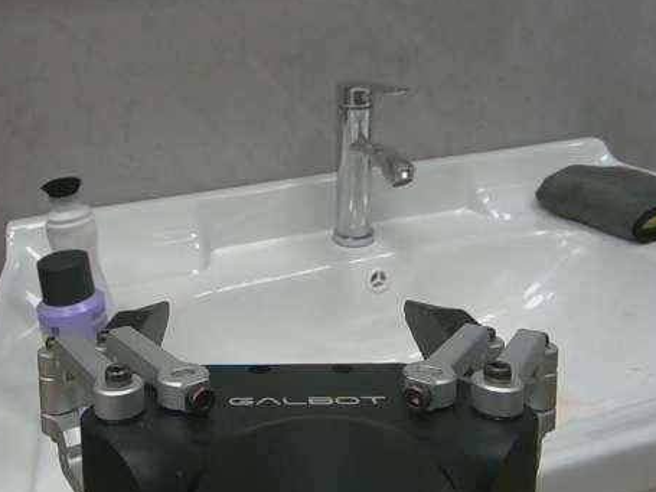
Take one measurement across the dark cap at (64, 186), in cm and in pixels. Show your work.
True size ~ 3.0 cm
Edges: (42, 190), (79, 185)
Apparent size = sqrt((79 - 42)**2 + (190 - 185)**2) = 37 px
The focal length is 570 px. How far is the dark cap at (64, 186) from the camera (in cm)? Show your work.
Depth = focal length * true size / apparent size = 570 * 3.0 / 37 = 46.2 cm
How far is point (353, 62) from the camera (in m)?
0.694
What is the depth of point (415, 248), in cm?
65.5
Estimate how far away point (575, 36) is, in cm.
76.9
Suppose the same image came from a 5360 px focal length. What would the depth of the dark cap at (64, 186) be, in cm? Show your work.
Depth = focal length * true size / apparent size = 5360 * 3.0 / 37 = 434.6 cm
